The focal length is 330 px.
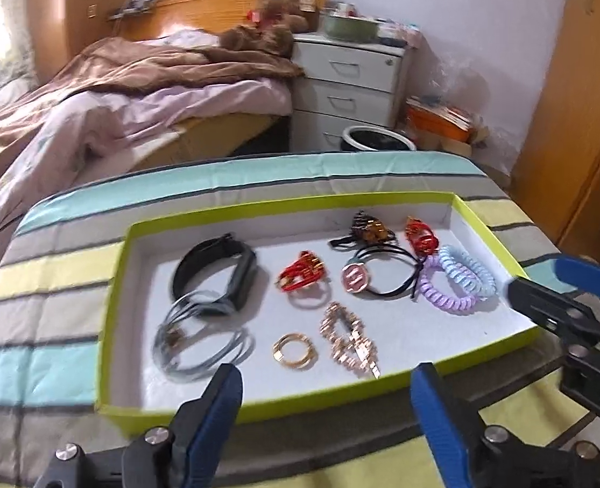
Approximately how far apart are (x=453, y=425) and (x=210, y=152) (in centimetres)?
96.4

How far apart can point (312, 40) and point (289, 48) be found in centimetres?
9.5

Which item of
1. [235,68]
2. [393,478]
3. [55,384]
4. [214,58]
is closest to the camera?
[393,478]

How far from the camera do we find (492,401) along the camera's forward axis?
16.1cm

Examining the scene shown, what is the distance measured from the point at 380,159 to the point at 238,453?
1.117 feet

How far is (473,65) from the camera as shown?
3.943ft

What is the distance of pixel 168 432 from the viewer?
0.071 metres

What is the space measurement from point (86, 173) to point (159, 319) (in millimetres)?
575

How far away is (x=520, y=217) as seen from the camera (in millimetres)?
318

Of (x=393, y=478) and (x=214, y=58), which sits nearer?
(x=393, y=478)

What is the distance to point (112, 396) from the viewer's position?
5.48 inches

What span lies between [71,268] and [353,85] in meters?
1.096

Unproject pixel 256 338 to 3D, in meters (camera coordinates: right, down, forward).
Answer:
(-0.027, 0.057, 0.194)

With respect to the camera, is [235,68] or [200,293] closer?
[200,293]

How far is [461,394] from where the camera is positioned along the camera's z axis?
0.166m

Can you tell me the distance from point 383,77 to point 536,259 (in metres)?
0.965

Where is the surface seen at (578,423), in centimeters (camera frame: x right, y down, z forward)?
(19.0, 11.8, 14.0)

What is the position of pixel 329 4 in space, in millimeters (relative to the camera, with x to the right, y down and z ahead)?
(105, -1157, 1275)

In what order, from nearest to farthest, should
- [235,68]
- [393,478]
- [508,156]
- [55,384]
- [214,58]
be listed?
[393,478] → [55,384] → [235,68] → [214,58] → [508,156]

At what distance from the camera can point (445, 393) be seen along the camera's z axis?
0.283 ft

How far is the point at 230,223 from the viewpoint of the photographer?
0.252 m

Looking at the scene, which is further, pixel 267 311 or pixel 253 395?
pixel 267 311

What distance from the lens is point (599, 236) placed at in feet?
2.159
